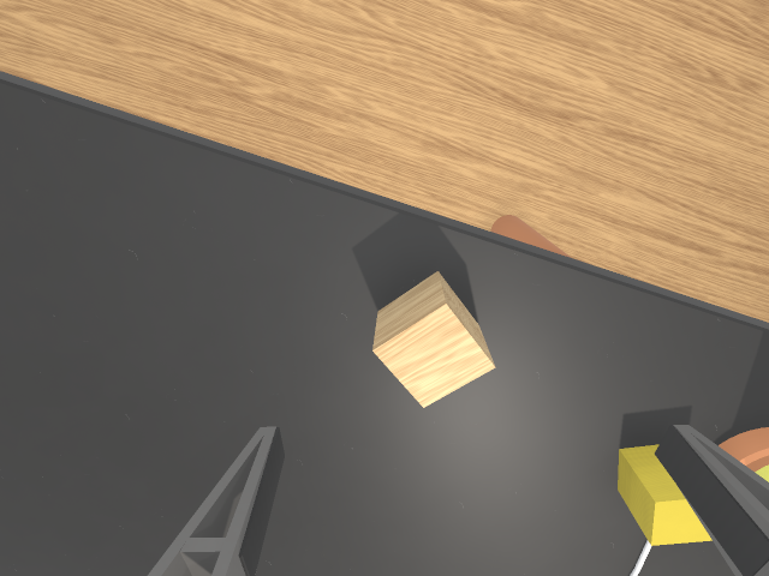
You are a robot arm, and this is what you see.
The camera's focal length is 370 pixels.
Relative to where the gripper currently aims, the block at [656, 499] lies 0.17 meters to the right and 0.18 meters down.
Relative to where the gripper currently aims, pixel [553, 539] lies 0.14 meters to the right and 0.30 meters down.
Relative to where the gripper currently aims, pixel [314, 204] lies 0.06 meters to the left and 0.00 meters up.
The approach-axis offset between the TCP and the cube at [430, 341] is 0.11 meters.
